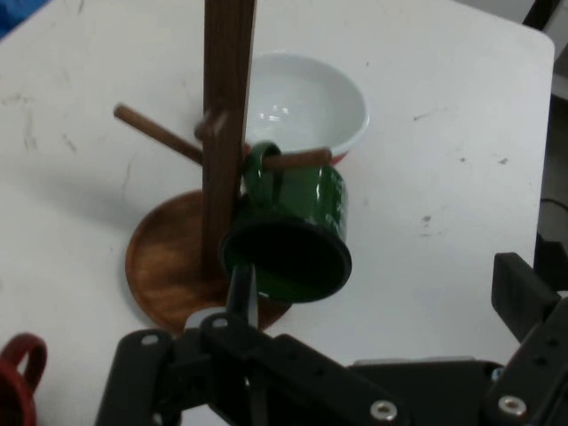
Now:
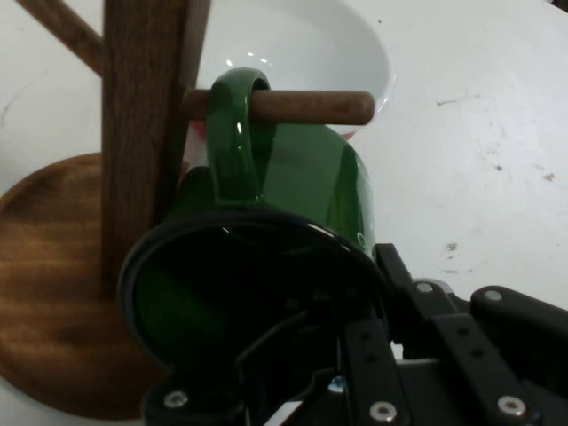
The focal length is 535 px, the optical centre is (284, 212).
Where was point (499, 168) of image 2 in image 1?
[463, 160]
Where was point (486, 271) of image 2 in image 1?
[452, 232]
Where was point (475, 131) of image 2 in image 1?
[443, 135]
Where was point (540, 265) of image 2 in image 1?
[493, 225]
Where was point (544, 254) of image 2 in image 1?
[496, 217]
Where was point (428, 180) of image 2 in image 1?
[408, 175]
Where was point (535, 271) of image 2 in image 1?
[489, 229]
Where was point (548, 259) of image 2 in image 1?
[500, 220]
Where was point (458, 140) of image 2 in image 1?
[430, 144]
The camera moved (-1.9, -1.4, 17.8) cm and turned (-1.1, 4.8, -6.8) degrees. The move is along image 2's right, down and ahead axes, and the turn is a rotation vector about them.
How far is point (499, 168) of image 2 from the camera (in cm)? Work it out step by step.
Match in image 1: (463, 160)
Lens distortion: small
Without the rotation = (463, 160) rotated by (1.1, -4.8, 6.8) degrees = (420, 169)
Parallax in x = 420 - 499 = -79 px
Pixels from centre = 420 - 284 = 136 px
Depth = (focal length · move right - pixels from centre · move ahead) / parallax = (535 · (-1.9) - 136 · 17.8) / (-79) = (-1016.5 - 2420.8) / (-79) = -3437.3 / (-79) = 43.5 cm
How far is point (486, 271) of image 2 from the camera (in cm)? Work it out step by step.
Match in image 1: (452, 232)
Lens distortion: small
Without the rotation = (452, 232) rotated by (1.1, -4.8, 6.8) degrees = (401, 238)
Parallax in x = 401 - 486 = -85 px
Pixels from centre = 401 - 284 = 117 px
Depth = (focal length · move right - pixels from centre · move ahead) / parallax = (535 · (-1.9) - 117 · 17.8) / (-85) = (-1016.5 - 2082.6) / (-85) = -3099.1 / (-85) = 36.5 cm
